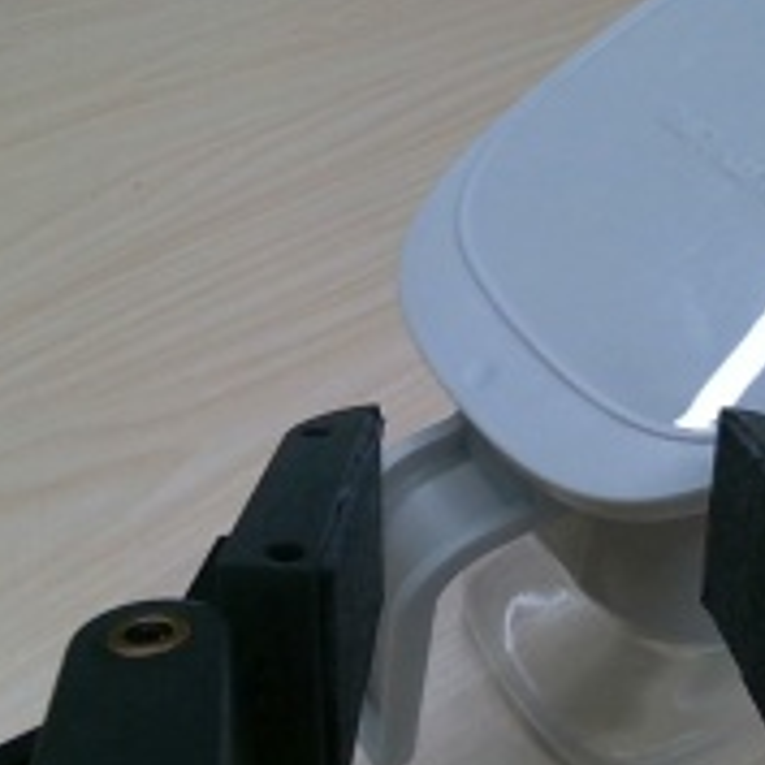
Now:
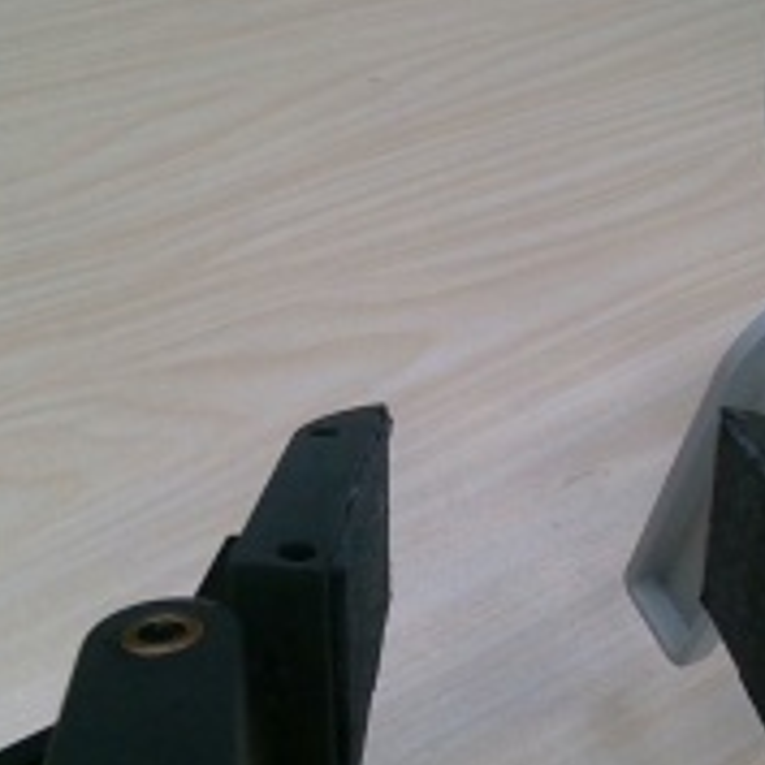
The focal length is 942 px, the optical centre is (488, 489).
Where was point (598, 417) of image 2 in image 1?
hidden
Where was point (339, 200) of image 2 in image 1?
[97, 318]
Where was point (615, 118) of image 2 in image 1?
[375, 201]
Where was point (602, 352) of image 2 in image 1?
hidden
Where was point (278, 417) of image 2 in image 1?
[34, 553]
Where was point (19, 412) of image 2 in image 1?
out of view
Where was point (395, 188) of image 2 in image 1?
[154, 298]
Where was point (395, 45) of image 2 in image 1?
[158, 145]
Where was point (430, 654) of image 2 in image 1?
out of view
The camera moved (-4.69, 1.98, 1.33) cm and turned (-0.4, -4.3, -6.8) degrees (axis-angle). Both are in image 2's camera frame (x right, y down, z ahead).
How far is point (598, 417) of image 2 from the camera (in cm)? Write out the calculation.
Same point in image 1: hidden, so can't triangulate
Depth by eye ≈ 24.0 cm
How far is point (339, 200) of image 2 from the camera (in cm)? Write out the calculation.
Same point in image 1: (97, 318)
Lens distortion: small
With the camera's turn undone = (97, 318) rotated by (0.4, 4.3, 6.8) degrees = (199, 276)
Disparity in x = 199 − 339 = -140 px
Pixels from centre = 199 − 488 = -289 px
Depth = (focal length × move right − pixels from centre × move ahead) ÷ disparity = (942 × (-4.69) − (-289) × 1.33) ÷ (-140) = (-4417.98 − (-384.37)) ÷ (-140) = -4033.61 ÷ (-140) = 28.8 cm
